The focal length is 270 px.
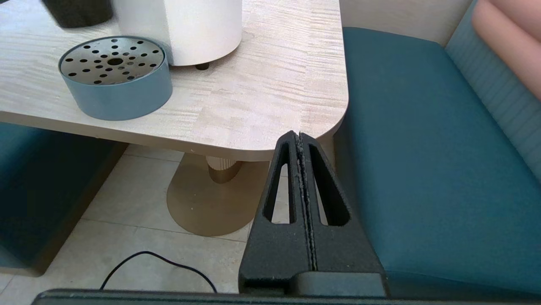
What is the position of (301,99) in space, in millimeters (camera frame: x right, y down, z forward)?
(41, -78, 398)

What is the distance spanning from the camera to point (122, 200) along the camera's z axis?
1047mm

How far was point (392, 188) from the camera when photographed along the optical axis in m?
0.692

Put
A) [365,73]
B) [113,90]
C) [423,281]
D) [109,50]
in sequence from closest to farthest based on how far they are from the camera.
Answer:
[113,90]
[109,50]
[423,281]
[365,73]

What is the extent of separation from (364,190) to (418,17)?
102.9cm

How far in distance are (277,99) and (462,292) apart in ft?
1.901

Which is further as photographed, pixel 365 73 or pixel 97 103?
pixel 365 73

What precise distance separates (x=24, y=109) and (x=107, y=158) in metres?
0.811

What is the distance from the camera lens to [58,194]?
840 mm

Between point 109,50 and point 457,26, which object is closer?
point 109,50

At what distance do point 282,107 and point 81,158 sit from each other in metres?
0.851

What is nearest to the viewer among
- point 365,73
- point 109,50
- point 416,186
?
point 109,50

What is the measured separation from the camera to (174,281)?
2.874ft

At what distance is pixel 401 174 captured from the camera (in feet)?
2.379

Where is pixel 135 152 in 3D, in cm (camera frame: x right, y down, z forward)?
(-60.8, -0.6, 120.9)

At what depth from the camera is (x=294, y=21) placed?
1.904 ft

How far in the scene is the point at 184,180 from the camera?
1.120 metres

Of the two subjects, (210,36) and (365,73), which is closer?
(210,36)

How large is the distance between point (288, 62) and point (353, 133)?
441mm

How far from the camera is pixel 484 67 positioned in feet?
3.499

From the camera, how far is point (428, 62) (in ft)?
3.772

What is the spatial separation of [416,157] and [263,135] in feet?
1.963

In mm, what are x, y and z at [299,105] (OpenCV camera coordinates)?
(37, -68, 388)
